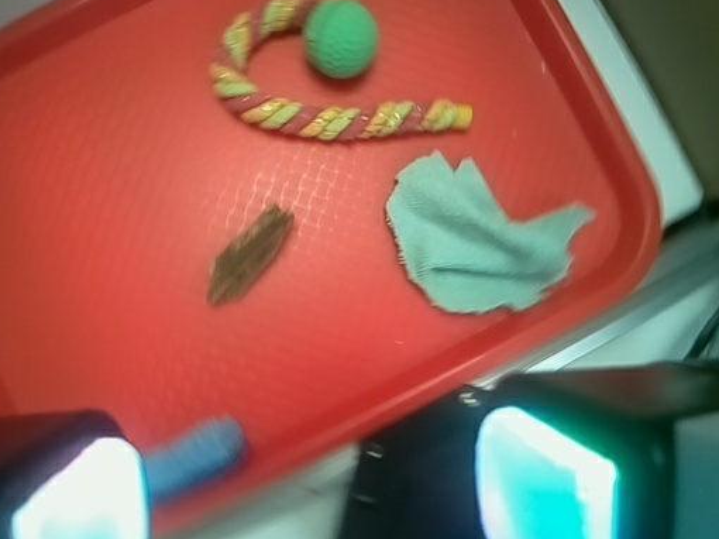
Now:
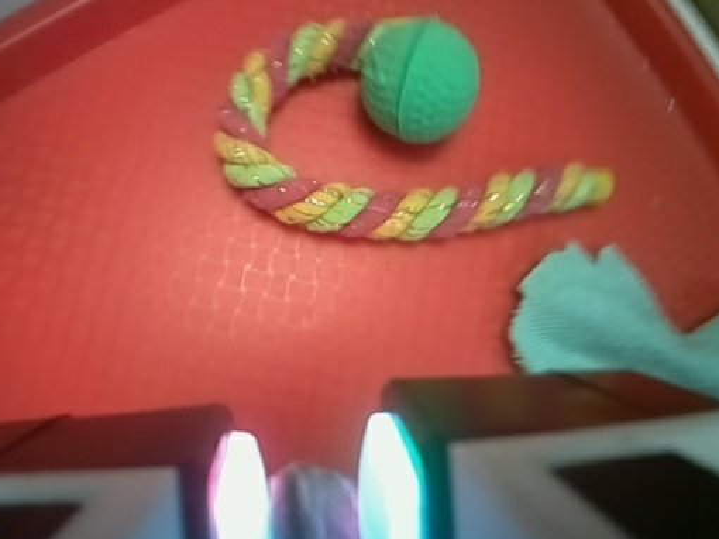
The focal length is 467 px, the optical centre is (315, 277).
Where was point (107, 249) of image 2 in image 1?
[141, 130]
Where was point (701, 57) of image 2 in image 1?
[566, 29]
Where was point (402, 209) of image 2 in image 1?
[319, 117]
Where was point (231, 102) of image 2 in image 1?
[222, 43]
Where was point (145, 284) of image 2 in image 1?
[162, 154]
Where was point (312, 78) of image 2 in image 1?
[279, 32]
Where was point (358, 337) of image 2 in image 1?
[288, 199]
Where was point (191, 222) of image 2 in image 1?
[193, 118]
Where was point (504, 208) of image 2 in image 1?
[387, 123]
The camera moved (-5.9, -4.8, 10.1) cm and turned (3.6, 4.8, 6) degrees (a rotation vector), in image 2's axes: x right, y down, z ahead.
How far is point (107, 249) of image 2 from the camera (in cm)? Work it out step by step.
In image 1: (141, 130)
Lens distortion: small
Without the rotation = (141, 130) rotated by (-3.6, -4.8, -6) degrees = (85, 178)
Disparity in y = 178 - 249 = -71 px
Pixels from centre = 178 - 277 = -99 px
Depth = (focal length * move down - pixels from centre * move ahead) / disparity = (467 * (-4.8) - (-99) * 10.1) / (-71) = (-2241.6 - (-999.9)) / (-71) = -1241.7 / (-71) = 17.5 cm
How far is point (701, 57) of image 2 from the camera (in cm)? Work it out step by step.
In image 1: (566, 29)
Lens distortion: too large to triangulate
Depth ≈ 18.8 cm
